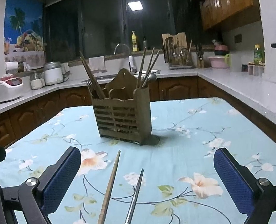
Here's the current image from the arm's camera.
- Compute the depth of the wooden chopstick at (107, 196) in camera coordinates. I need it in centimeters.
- approximately 23.8 cm
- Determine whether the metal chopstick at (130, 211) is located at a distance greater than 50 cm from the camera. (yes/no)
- no
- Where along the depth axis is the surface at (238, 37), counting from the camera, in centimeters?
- approximately 131.4 cm
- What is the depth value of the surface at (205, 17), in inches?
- approximately 59.9 in
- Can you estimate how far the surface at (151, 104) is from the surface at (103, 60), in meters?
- approximately 1.488 m
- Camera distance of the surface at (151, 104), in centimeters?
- approximately 70.3 cm
